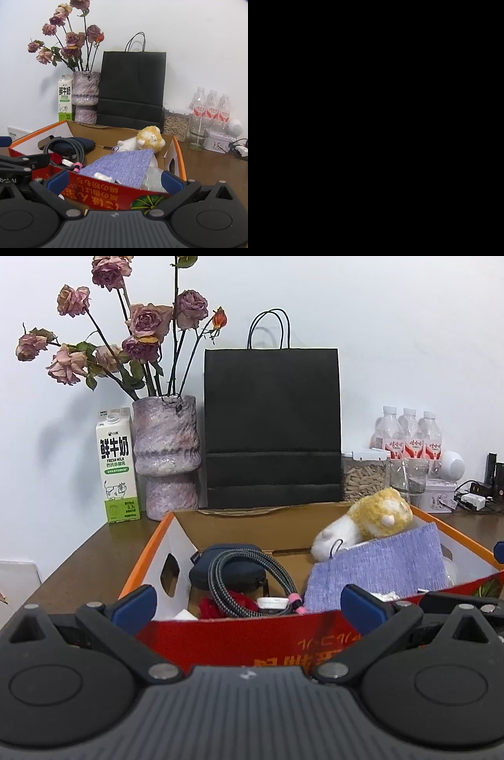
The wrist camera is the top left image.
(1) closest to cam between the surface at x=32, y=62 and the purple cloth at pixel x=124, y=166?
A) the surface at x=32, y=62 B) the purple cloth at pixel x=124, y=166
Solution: B)
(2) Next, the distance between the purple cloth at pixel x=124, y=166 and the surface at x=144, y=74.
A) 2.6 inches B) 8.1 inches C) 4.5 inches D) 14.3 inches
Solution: D)
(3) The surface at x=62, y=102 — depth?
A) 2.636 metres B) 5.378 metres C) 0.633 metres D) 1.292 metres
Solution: C)
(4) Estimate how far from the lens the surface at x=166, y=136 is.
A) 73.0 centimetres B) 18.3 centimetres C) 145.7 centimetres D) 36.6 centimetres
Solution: D)
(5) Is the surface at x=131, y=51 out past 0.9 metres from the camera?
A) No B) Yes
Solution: A)
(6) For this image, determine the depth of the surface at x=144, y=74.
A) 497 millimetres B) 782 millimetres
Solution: A)
